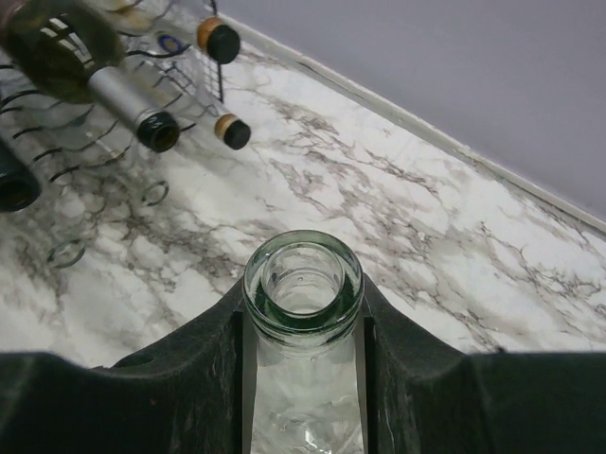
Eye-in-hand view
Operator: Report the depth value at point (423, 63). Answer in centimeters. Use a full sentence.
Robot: Looking through the camera, point (423, 63) is about 51.6 centimeters away.
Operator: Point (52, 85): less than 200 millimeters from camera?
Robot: no
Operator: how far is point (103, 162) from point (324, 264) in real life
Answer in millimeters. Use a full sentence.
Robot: The direct distance between point (324, 264) and point (103, 162) works out to 406 millimeters.
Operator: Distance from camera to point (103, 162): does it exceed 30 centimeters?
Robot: yes
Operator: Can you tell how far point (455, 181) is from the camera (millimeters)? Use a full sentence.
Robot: From the lens, point (455, 181) is about 504 millimeters away.
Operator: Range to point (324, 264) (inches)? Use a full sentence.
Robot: From the viewpoint of this photo, point (324, 264) is 4.2 inches away.
